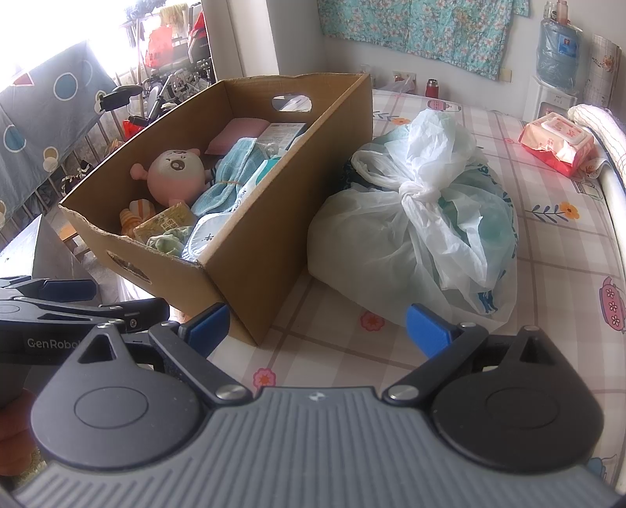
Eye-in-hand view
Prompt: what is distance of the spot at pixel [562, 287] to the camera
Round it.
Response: Estimated at 26 centimetres.

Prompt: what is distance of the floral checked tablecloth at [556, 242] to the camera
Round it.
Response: Estimated at 30 centimetres.

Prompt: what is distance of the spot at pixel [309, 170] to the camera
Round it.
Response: Estimated at 27 centimetres.

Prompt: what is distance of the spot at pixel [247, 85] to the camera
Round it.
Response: Estimated at 50 centimetres.

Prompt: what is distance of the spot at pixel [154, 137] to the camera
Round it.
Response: Estimated at 40 centimetres.

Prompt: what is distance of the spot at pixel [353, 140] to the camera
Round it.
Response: Estimated at 37 centimetres.

